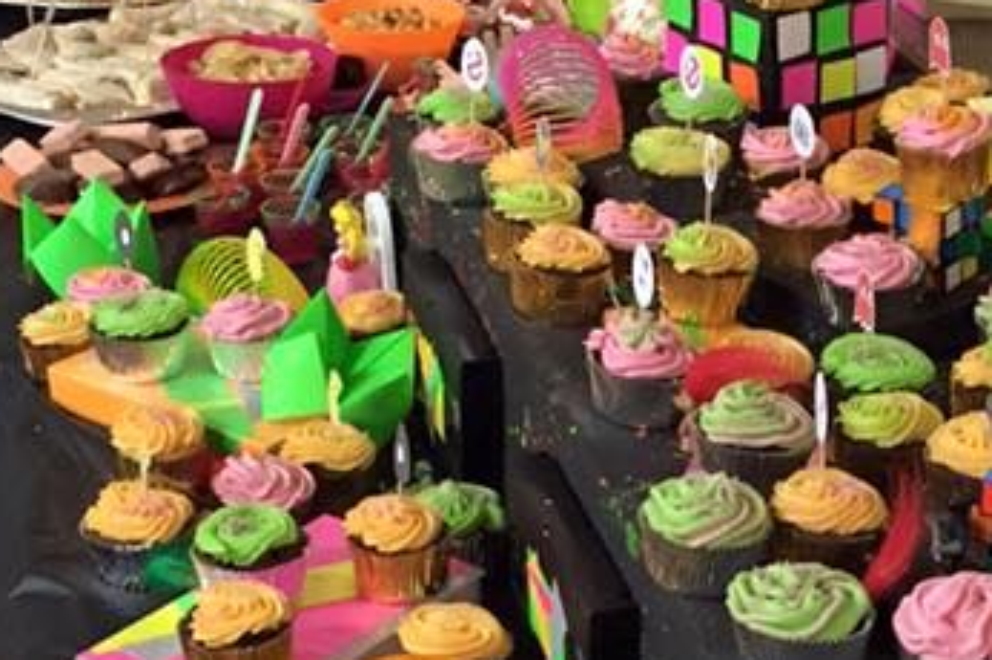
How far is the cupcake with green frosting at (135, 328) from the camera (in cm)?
187.2
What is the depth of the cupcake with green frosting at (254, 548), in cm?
156.5
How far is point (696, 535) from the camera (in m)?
1.34
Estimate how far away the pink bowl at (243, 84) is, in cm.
236.3
